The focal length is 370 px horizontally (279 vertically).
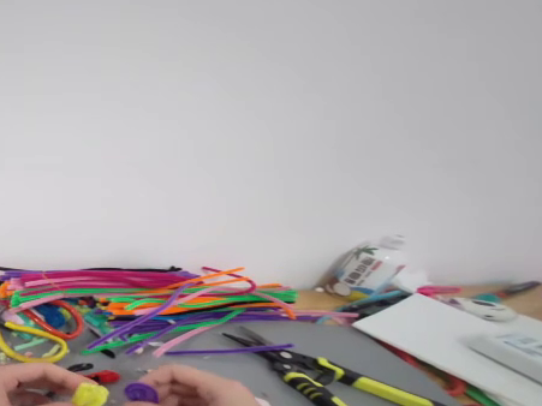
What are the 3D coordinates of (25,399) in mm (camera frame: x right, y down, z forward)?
(-166, 214, 246)

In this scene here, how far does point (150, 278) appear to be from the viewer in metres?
0.502

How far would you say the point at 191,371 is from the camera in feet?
0.926

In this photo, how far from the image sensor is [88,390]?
0.734ft

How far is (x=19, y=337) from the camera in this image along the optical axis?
1.146 feet

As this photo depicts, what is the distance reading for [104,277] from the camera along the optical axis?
1.452 feet

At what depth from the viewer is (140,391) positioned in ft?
0.874

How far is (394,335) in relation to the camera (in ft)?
2.083

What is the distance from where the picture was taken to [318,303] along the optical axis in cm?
74.7

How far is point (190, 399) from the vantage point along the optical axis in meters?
0.295
